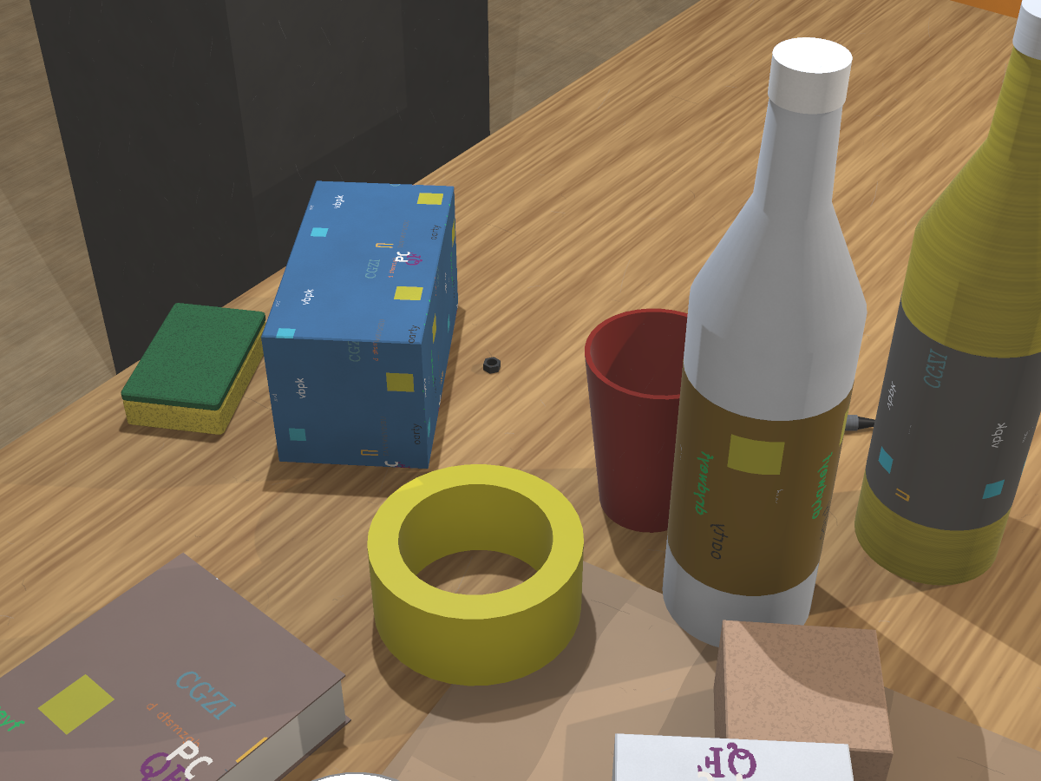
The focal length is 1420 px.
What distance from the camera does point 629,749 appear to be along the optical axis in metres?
0.580

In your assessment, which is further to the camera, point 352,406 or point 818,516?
point 352,406

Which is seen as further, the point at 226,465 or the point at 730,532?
the point at 226,465

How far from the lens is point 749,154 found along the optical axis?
1079mm

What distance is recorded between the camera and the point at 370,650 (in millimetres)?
705

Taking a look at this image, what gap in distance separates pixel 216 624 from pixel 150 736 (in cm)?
6.7

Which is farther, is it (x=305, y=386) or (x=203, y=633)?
(x=305, y=386)

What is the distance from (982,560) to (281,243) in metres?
1.221

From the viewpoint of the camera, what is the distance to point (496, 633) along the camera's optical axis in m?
0.664

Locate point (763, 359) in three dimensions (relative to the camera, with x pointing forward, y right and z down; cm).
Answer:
(58.8, 10.1, -1.3)

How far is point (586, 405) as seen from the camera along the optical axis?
0.850 meters

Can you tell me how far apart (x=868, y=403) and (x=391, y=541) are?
1.053 ft

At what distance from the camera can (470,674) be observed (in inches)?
26.82

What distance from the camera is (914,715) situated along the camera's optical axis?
2.207ft

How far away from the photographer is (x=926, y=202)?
102.6 cm

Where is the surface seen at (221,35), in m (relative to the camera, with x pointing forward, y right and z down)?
(1.593, -0.335, -0.398)

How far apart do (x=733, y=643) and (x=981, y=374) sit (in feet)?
0.549
